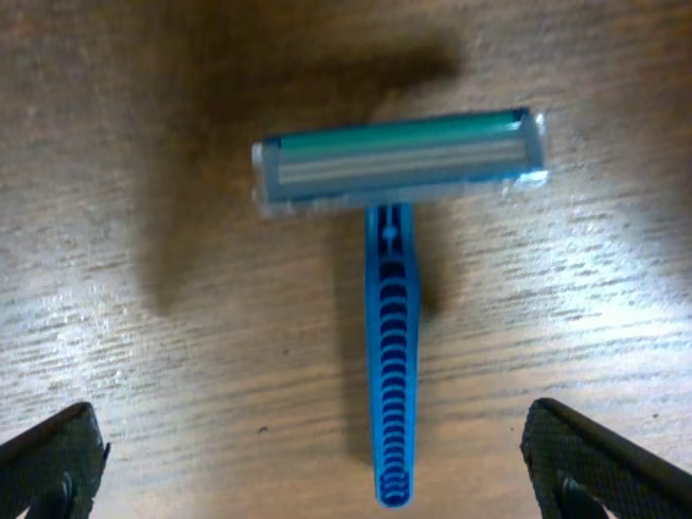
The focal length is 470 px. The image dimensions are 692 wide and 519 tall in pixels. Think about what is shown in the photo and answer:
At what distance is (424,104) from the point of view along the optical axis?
8.1cm

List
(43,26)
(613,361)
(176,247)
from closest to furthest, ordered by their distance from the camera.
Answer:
(43,26)
(176,247)
(613,361)

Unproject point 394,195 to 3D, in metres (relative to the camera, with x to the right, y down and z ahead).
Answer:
(0.007, -0.009, 0.069)

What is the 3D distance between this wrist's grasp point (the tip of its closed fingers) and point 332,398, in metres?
0.029

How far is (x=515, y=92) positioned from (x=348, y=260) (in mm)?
44

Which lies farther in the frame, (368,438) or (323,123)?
(368,438)

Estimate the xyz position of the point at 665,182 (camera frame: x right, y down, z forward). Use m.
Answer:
(0.062, -0.015, 0.094)

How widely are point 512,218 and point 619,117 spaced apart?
0.082 ft

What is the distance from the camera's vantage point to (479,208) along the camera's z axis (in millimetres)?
94

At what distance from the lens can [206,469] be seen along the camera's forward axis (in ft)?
0.454

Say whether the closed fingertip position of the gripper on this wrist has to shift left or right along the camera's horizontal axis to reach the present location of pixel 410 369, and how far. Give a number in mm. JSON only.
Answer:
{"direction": "right", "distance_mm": 21}

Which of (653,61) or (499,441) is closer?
(653,61)

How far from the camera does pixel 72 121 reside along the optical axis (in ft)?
0.255

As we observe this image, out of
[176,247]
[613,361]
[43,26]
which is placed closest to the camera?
[43,26]

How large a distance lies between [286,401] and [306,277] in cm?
4.1

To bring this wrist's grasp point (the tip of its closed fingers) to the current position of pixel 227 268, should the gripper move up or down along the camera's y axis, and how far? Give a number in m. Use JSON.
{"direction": "up", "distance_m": 0.032}

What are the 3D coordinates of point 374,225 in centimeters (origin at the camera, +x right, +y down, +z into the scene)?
(0.5, -0.6, 8.7)

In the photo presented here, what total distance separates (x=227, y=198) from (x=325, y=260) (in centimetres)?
2.4

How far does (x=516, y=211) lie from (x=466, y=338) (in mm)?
35

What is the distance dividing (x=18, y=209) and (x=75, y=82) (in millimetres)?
29

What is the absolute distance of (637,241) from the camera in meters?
0.102

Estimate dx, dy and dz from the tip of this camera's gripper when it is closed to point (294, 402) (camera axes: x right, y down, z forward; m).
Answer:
(-0.007, 0.004, 0.029)

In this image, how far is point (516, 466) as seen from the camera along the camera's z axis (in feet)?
0.487

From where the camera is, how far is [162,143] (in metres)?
0.081

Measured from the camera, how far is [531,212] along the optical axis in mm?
96

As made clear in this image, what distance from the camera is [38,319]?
0.332 ft

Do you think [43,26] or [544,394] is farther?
[544,394]
